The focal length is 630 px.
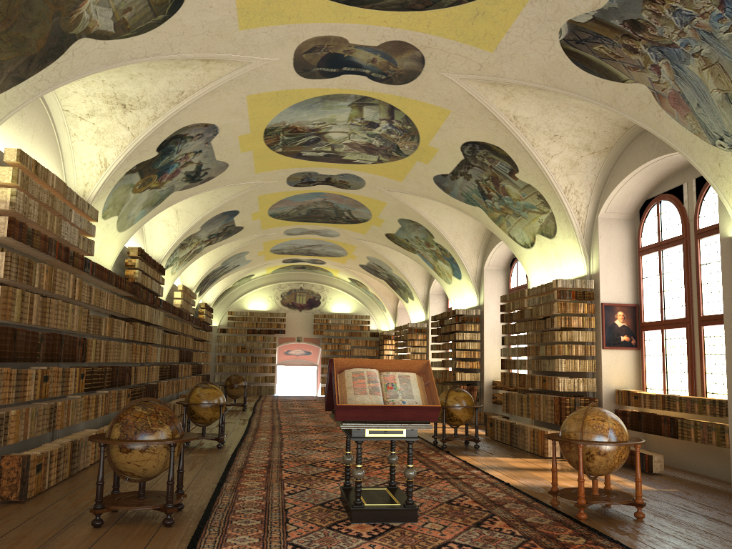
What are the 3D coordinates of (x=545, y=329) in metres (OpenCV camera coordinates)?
(4.19, 1.00, 14.84)

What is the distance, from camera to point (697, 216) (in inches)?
473

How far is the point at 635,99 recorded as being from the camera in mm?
10061

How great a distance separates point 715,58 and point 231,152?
424 inches

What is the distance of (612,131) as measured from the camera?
12658 millimetres

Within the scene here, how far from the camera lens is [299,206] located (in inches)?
897

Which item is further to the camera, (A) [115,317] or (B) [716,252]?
(A) [115,317]

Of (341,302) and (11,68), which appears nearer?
(11,68)

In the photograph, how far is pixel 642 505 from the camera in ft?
26.4

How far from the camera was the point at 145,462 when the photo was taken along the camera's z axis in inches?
290

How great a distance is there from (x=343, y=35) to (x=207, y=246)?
14.6 metres

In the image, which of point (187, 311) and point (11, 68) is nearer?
point (11, 68)

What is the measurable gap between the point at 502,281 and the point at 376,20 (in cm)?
1302

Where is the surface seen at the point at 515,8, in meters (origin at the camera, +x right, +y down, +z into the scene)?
(2.23, -4.16, 9.48)

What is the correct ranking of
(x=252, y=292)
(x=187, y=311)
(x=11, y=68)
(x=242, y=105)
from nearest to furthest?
(x=11, y=68) → (x=242, y=105) → (x=187, y=311) → (x=252, y=292)

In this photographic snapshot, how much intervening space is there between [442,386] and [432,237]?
5426 millimetres

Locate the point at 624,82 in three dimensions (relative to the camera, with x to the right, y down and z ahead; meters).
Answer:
(4.04, -3.20, 9.90)

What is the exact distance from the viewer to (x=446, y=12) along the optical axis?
9.96 metres

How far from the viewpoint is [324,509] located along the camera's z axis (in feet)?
26.9

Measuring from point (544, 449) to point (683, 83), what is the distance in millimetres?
7698

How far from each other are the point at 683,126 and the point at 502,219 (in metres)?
7.35

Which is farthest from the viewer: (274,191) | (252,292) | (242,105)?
(252,292)

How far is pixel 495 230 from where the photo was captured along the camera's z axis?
17827 mm
